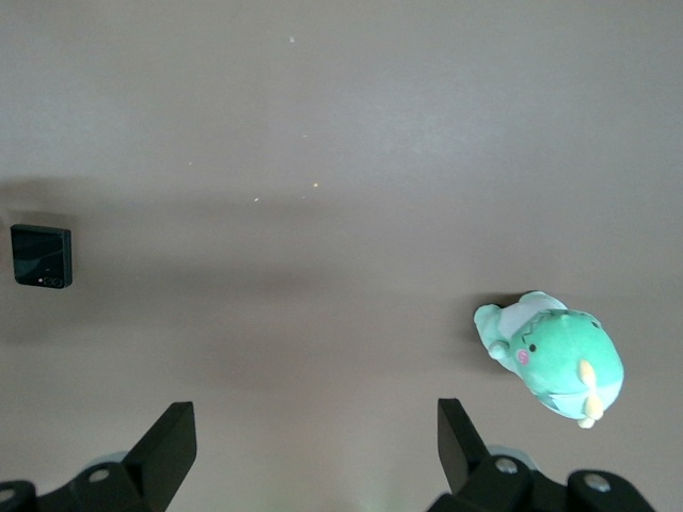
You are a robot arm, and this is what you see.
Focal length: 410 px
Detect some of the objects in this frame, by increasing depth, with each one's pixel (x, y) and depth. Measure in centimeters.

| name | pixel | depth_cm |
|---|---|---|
| green dinosaur plush toy | [566, 358] | 40.4 |
| black square device | [41, 255] | 56.0 |

